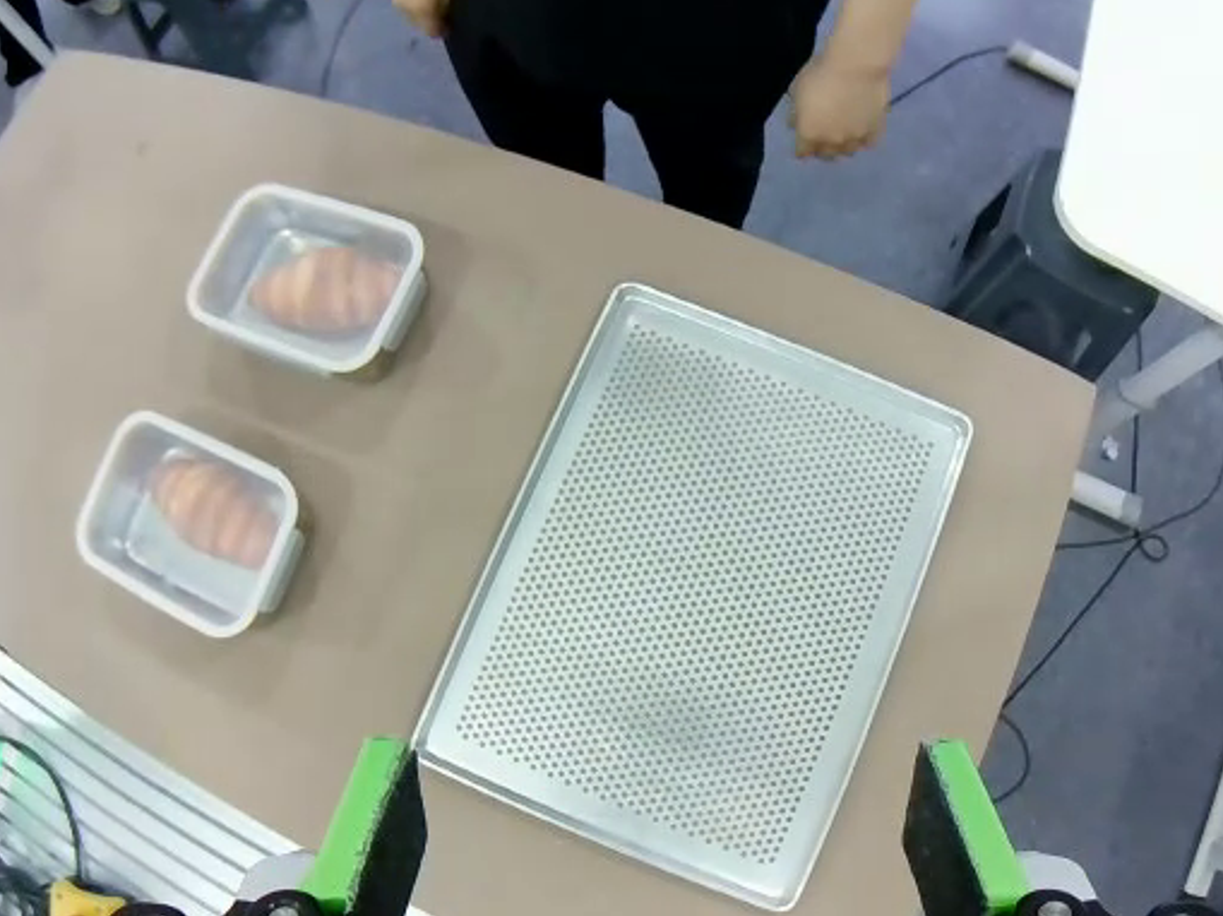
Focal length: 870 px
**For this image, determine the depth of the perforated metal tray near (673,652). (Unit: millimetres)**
around 636 millimetres

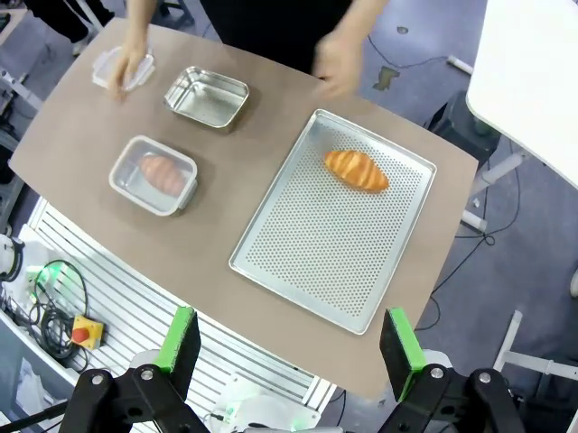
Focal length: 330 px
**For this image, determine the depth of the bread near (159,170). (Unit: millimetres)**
around 657 millimetres

